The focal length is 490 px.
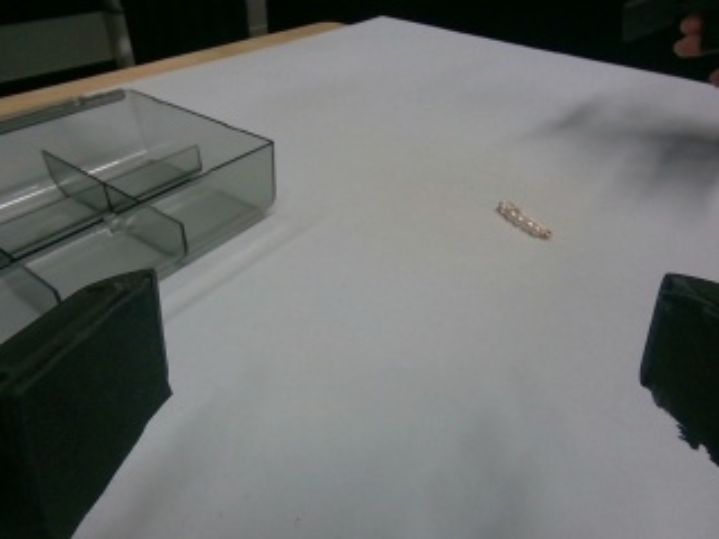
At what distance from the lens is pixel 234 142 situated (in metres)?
0.263

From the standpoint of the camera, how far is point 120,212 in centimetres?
19.4

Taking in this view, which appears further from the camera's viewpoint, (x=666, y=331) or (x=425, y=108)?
(x=425, y=108)

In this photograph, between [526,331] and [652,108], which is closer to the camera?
[526,331]

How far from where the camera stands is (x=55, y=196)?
0.277 meters

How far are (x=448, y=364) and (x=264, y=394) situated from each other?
74mm

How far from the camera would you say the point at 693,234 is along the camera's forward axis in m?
0.288

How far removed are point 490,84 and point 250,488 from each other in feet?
1.476

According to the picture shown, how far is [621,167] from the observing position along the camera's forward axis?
354mm

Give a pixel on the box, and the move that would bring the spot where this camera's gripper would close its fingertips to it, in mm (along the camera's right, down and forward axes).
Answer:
[50,214], offset (-178, -38, 151)

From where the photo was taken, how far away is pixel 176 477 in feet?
0.511

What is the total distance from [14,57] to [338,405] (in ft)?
4.520

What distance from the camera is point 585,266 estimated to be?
0.258m

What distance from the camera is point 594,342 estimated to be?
0.215 metres

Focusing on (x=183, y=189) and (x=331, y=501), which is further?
(x=183, y=189)

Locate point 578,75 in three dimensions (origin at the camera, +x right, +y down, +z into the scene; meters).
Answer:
(0.236, -0.209, 0.524)

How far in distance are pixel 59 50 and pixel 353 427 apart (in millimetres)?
1420

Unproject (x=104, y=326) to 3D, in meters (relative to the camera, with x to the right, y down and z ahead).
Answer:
(-0.037, 0.008, 0.069)
